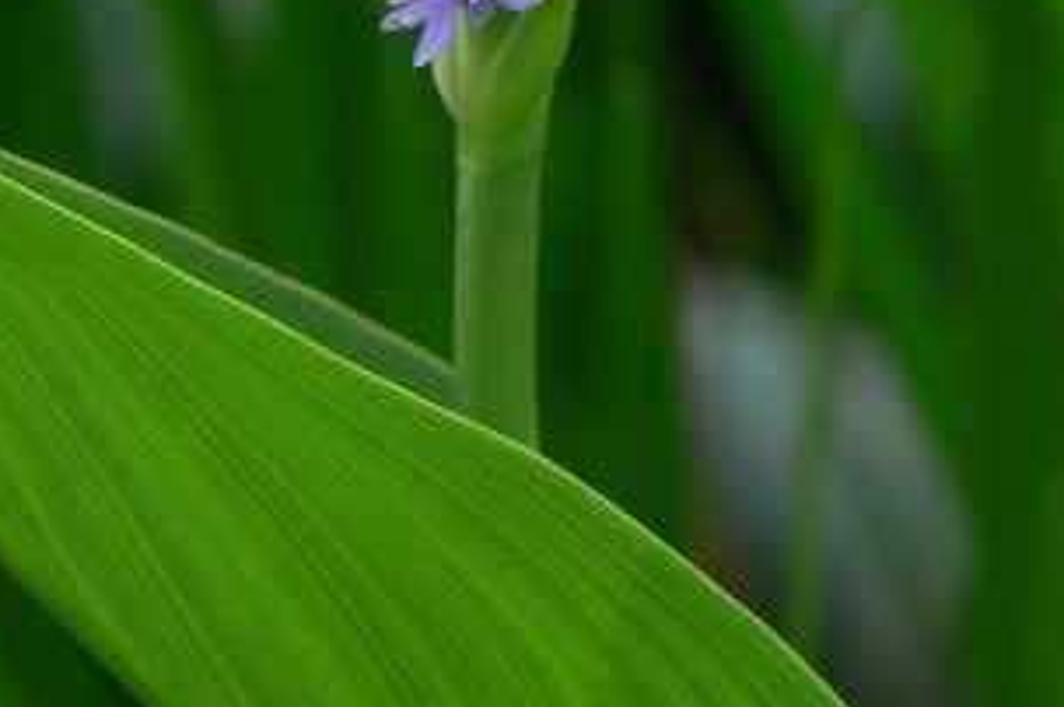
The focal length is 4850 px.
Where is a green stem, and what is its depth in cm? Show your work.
Position in the image: (498, 292)
Endpoints: (495, 166), (498, 432)
Span in pixels = √((498 - 495)² + (432 - 166)²) = 266 px
True span ≈ 3.2 cm
Depth = focal length · true span / span in pixels = 4850 · 3.2 / 266 = 58.3 cm
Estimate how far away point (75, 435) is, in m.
0.537
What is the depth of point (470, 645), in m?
0.551
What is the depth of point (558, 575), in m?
0.539
